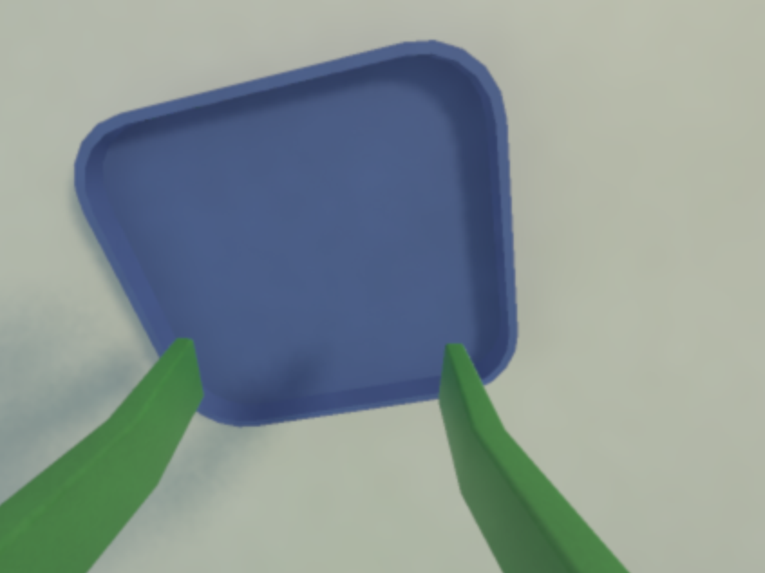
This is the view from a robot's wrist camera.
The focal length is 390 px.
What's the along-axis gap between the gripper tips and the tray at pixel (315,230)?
Around 0.043 m
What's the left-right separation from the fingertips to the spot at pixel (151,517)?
Left 0.095 m
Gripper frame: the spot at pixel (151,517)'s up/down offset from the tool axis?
Down 0.135 m
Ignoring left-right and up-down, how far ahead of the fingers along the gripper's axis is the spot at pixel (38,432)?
Around 0.046 m
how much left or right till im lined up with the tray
Left 0.005 m
